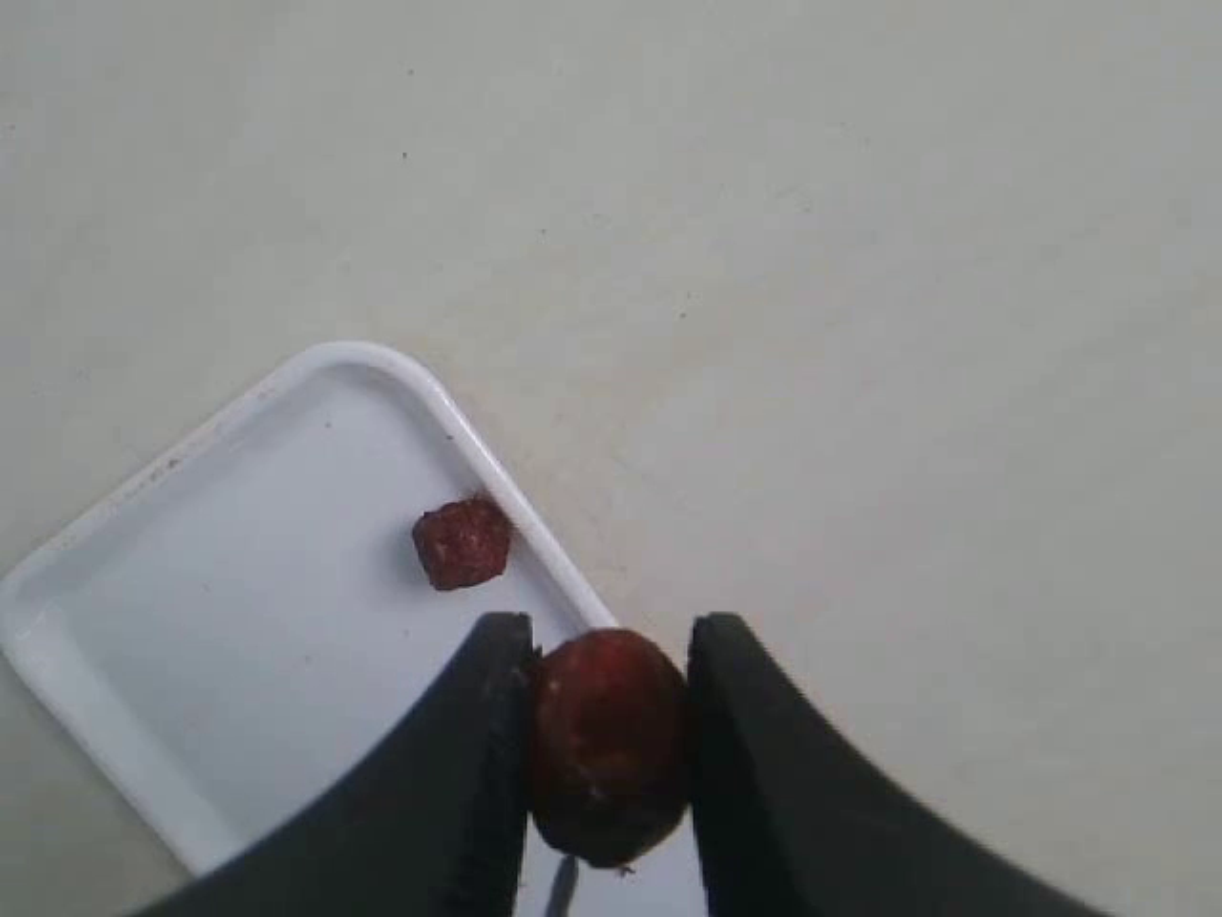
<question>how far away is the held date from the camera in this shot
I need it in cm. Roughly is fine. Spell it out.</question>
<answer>ten centimetres</answer>
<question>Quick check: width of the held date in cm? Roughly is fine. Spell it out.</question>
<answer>two centimetres</answer>
